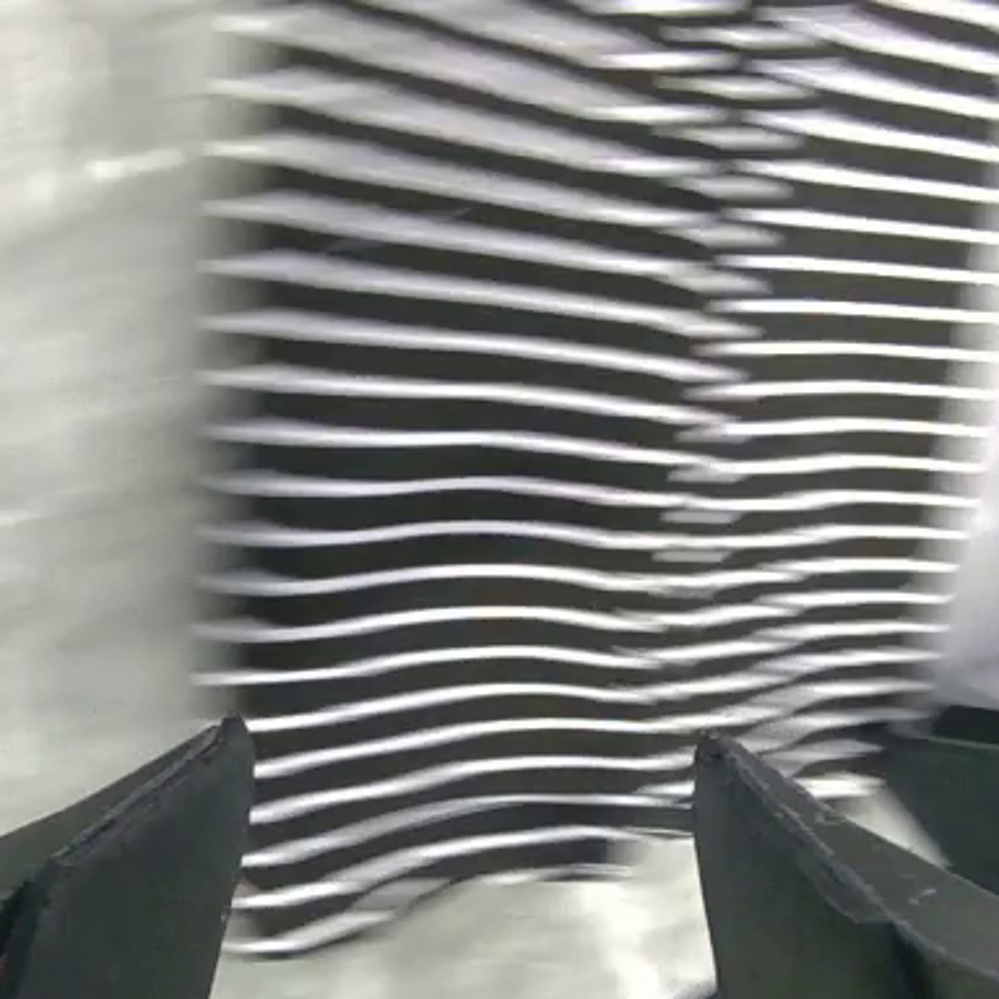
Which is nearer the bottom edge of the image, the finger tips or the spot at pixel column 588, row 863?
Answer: the spot at pixel column 588, row 863
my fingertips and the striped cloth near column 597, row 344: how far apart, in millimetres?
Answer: 116 mm
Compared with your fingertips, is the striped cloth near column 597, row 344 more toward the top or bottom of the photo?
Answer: top
